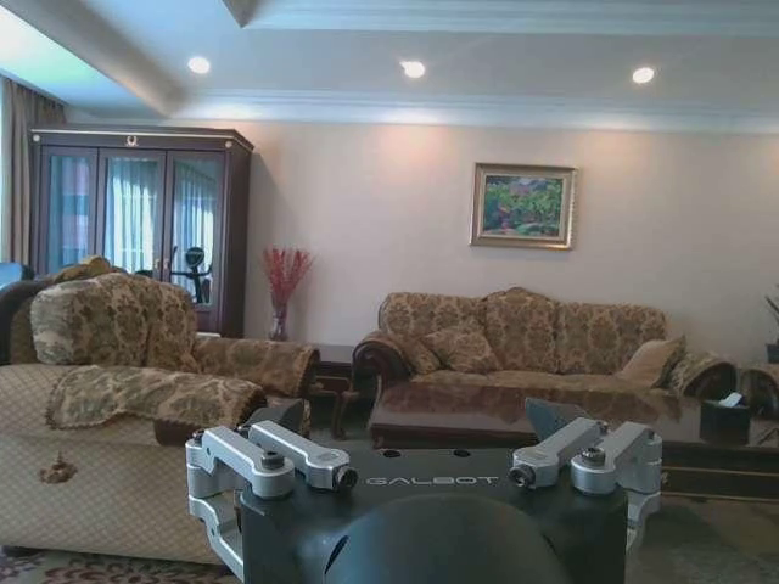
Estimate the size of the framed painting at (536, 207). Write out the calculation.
Real span ≈ 80.8 cm
Opposite edges: (472, 204), (575, 209)
Span in pixels = sqrt((575 - 472)^2 + (209 - 204)^2) = 103 px
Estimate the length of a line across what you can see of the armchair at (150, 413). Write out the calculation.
Real span ≈ 113.6 cm
Opposite edges: (138, 557), (162, 284)
Span in pixels = sqrt((162 - 138)^2 + (557 - 284)^2) = 274 px
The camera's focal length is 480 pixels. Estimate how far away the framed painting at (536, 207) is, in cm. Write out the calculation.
Distance = focal length * real span / span in pixels = 480 * 80.8 / 103 = 376.5 cm
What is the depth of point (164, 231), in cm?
351.8
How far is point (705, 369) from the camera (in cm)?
280.2
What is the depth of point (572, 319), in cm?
348.5
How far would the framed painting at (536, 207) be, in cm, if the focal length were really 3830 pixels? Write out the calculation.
Distance = focal length * real span / span in pixels = 3830 * 80.8 / 103 = 3004.5 cm
